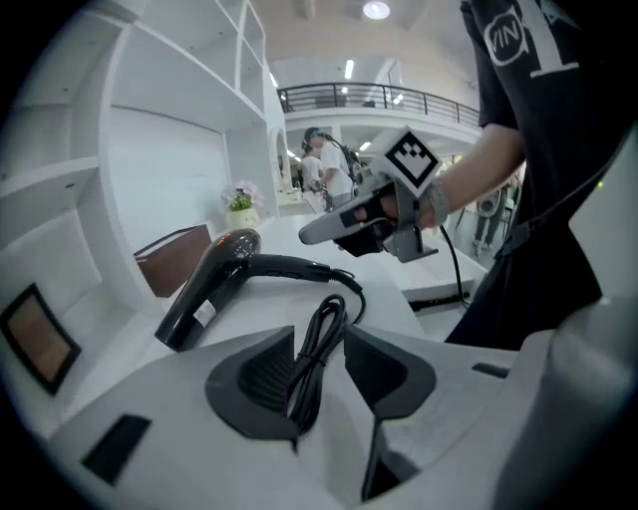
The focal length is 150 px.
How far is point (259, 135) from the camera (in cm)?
60.4
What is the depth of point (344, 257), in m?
0.33
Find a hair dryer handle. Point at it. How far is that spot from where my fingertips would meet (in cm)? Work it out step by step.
Where the fingertips would meet: pixel (330, 323), depth: about 11.0 cm
Hair dryer handle: pixel (282, 266), depth: about 22.6 cm
Ahead = object depth - fingertip depth = 22.6 - 11.0 = 11.6 cm
Right of the fingertips: about -6.5 cm
Down from the fingertips: about -3.5 cm
Distance = sqrt(ahead^2 + right^2 + down^2) = sqrt(11.6^2 + (-6.5)^2 + (-3.5)^2) = 13.7 cm
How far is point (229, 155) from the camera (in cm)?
64.0
